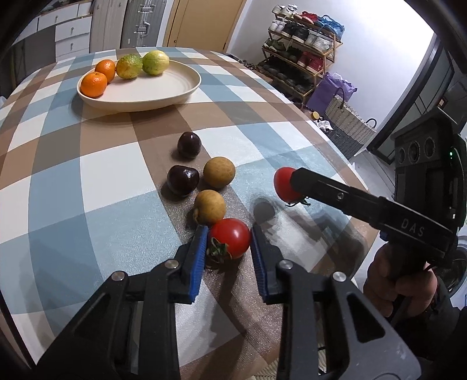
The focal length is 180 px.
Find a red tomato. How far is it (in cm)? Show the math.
Position in the image: (284, 190)
Edges: (281, 167), (292, 202)
Apparent span = sqrt((292 - 281)^2 + (202 - 167)^2) = 37 px
True span: about 3.1 cm
Depth = focal length * true span / apparent span = 180 * 3.1 / 37 = 15.1 cm
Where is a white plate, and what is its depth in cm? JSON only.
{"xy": [145, 93], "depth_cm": 22.2}
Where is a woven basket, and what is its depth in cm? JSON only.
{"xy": [339, 112], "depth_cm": 85.8}
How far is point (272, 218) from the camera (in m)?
0.16
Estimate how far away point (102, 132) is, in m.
0.16
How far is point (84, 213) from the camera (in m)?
0.11
